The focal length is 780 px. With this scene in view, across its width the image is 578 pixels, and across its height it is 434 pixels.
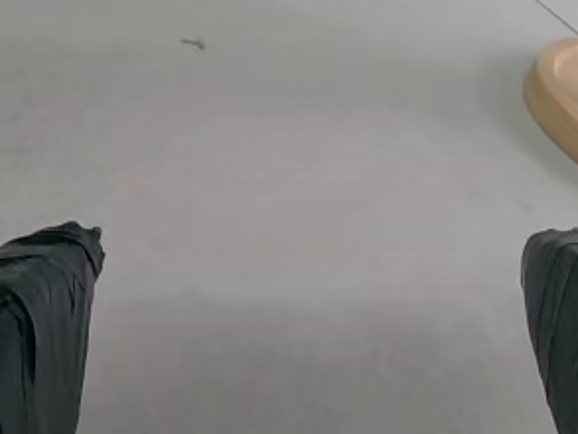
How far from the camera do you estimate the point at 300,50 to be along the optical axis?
28.5 centimetres

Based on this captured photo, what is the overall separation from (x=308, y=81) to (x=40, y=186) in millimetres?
110

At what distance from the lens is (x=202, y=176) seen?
21.3 cm

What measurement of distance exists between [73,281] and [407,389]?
10.7cm

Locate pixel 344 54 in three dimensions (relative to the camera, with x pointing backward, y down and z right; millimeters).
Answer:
(-292, -61, 20)

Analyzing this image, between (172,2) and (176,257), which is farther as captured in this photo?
(172,2)

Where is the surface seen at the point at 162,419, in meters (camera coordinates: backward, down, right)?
(-0.152, 0.040, -0.025)

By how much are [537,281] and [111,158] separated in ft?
0.45

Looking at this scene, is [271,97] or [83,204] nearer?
[83,204]

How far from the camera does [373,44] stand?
30.7 centimetres

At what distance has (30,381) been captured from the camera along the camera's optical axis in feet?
0.23

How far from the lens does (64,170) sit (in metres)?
0.20

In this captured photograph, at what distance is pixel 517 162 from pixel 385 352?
0.370 feet

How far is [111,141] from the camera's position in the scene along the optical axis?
215 mm

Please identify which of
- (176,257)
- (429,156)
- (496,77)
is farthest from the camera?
(496,77)

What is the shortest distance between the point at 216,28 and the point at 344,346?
0.15 meters

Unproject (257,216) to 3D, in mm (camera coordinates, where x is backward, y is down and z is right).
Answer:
(-207, 0, -9)

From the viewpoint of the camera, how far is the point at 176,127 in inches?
8.97

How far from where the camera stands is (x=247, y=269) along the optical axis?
0.19m

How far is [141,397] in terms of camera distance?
0.15 metres

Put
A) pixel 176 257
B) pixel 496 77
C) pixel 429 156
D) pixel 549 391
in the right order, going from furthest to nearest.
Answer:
pixel 496 77 > pixel 429 156 > pixel 176 257 > pixel 549 391

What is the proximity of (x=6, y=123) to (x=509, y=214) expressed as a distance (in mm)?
151
